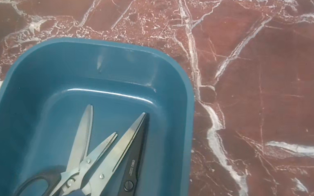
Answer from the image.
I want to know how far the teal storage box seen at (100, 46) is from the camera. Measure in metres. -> Looks like 0.255 metres.
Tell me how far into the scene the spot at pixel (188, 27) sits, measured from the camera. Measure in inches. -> It's about 14.1 inches away.
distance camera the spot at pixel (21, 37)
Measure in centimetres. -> I'd say 33.5 centimetres.
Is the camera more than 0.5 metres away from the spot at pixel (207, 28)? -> Nope
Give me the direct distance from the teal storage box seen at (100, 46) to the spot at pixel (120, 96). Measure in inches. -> The distance is about 2.4 inches.
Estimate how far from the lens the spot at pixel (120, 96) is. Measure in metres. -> Its depth is about 0.298 metres.
